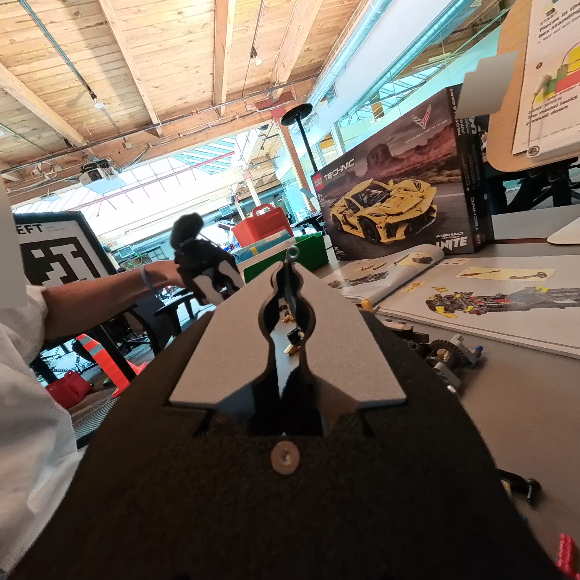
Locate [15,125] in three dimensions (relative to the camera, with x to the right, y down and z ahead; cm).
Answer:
(-379.5, -227.9, 336.5)

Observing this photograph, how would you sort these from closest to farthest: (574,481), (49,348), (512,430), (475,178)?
(574,481), (512,430), (475,178), (49,348)

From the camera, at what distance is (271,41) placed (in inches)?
153.31

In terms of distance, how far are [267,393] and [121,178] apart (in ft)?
18.025

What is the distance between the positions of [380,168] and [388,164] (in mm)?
19

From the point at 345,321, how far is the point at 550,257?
396 millimetres

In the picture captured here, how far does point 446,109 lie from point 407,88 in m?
5.154

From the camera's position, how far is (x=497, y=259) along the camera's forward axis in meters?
0.368

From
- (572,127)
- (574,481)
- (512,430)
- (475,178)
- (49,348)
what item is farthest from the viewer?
(49,348)

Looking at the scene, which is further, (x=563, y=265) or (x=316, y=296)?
(x=563, y=265)

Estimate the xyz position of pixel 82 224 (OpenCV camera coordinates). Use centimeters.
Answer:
(-58.8, -18.5, 68.8)

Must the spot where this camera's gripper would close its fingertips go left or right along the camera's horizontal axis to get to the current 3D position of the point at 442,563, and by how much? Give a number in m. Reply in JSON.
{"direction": "right", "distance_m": 0.024}

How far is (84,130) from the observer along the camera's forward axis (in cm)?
398.4

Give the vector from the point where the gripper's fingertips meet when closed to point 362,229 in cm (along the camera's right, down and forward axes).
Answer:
(18.4, -13.7, 46.3)

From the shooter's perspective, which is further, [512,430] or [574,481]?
[512,430]

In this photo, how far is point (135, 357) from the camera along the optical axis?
10.191 ft

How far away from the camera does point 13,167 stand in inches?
148.06

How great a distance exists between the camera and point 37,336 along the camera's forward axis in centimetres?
38.9

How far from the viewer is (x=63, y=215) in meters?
0.651

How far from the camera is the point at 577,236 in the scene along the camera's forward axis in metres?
0.341

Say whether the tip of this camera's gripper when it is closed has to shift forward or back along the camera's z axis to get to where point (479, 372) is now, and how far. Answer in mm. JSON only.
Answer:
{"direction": "forward", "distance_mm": 57}

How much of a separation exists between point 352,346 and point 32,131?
5.726 metres

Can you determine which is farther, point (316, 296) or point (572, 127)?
point (572, 127)

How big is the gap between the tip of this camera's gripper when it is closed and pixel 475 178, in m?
0.433

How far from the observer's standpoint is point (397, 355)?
3.02 inches

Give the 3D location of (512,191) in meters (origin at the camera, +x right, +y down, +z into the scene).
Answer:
(1.996, -0.885, 2.183)

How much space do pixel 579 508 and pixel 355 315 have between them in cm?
15.4
